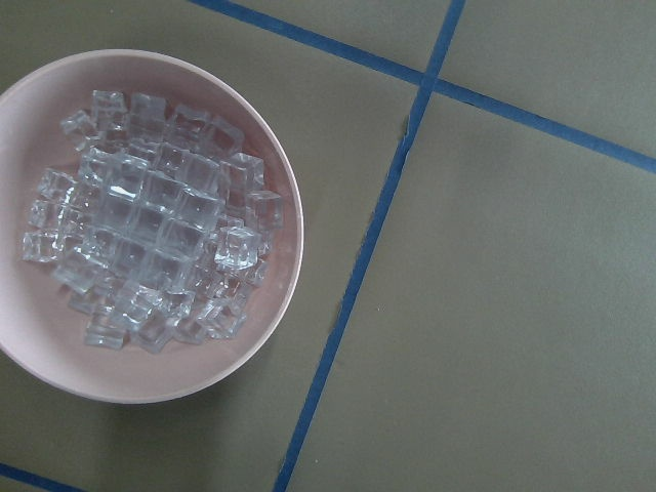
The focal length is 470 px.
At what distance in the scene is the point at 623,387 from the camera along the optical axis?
0.38m

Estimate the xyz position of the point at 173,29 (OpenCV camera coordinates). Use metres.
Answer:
(-0.116, -0.160, 0.352)

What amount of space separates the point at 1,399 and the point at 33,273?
0.13 meters

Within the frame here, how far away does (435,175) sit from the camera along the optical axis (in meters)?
0.36

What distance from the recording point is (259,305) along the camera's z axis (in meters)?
0.32

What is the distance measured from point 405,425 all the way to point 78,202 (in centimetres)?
29.4

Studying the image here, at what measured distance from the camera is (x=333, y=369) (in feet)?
1.23

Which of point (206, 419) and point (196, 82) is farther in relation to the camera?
point (206, 419)

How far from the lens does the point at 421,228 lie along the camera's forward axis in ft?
1.20

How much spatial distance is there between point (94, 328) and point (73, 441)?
123 millimetres

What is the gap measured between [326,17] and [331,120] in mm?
75

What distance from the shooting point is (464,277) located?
0.37 meters

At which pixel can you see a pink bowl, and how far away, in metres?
(47,343), 0.302 metres

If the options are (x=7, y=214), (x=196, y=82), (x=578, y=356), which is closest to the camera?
(x=196, y=82)

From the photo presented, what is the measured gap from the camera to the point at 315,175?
362 mm

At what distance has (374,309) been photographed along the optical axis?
1.221 feet

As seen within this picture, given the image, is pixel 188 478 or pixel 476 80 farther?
pixel 188 478

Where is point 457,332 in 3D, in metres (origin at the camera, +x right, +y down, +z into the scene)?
(0.101, 0.070, 0.375)
